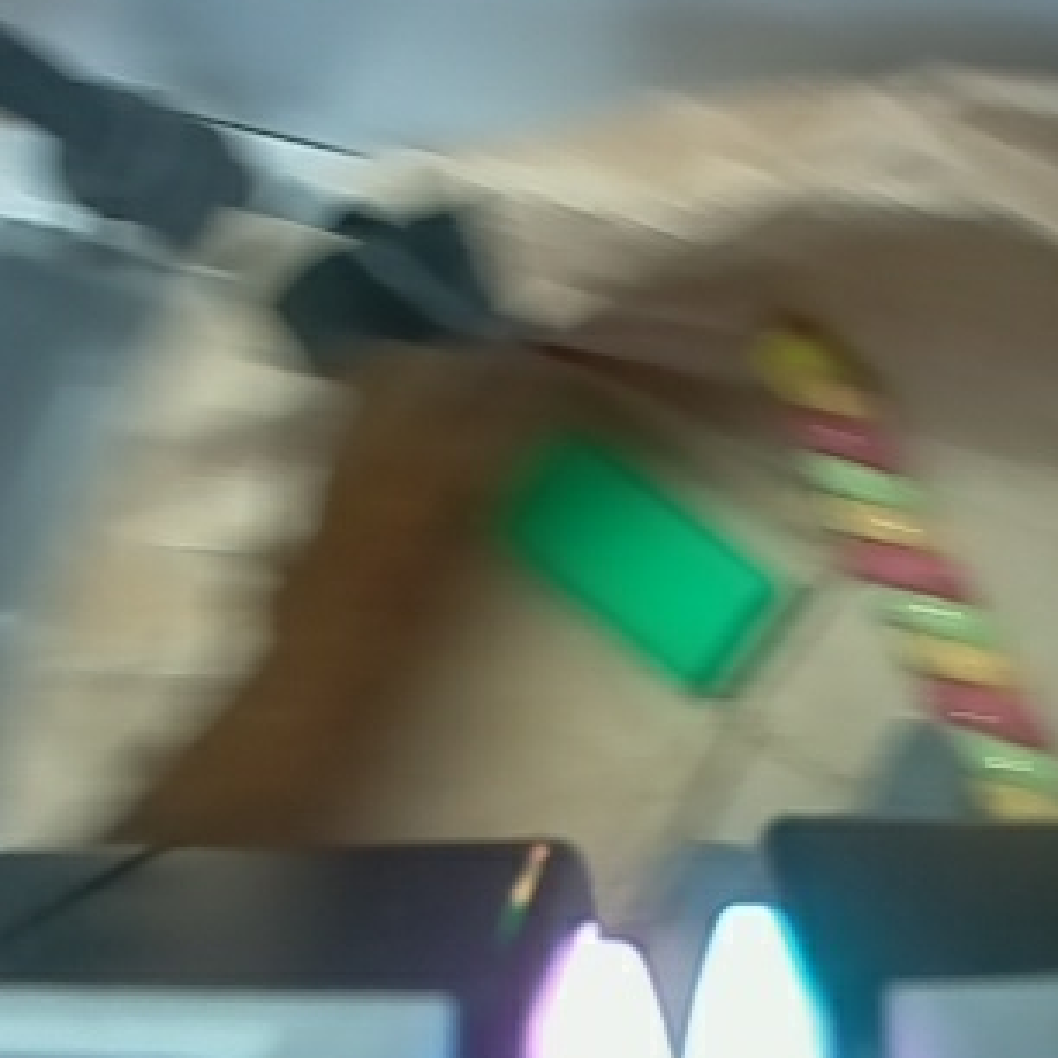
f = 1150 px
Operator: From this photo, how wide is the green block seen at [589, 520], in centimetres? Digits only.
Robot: 3
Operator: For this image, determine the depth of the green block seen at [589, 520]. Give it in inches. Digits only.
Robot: 10
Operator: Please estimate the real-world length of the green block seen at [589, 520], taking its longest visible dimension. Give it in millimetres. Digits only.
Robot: 65
